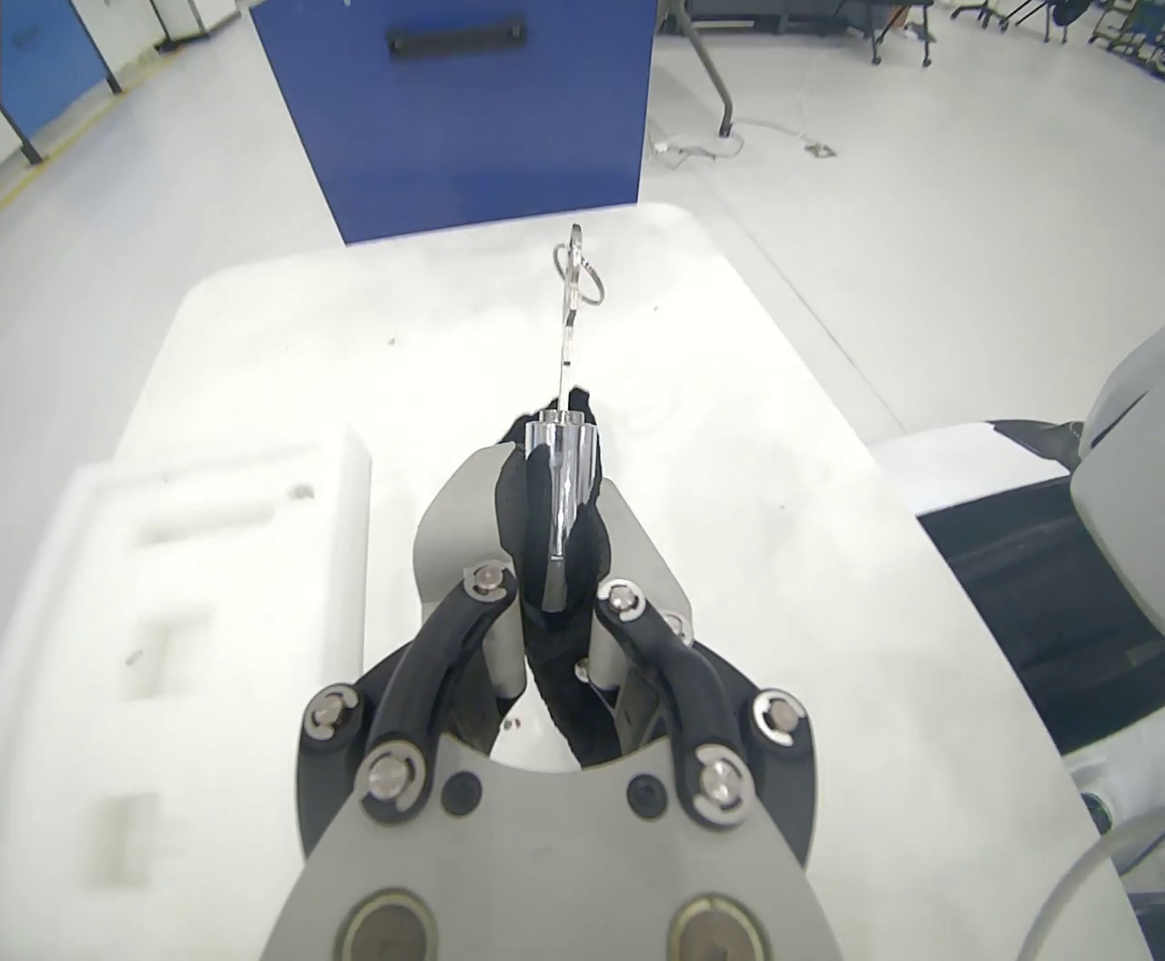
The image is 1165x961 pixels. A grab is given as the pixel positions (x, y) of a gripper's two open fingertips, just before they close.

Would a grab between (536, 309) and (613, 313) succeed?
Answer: Yes

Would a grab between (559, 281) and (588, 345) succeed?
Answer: Yes

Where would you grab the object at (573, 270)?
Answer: [[548, 309], [601, 312]]

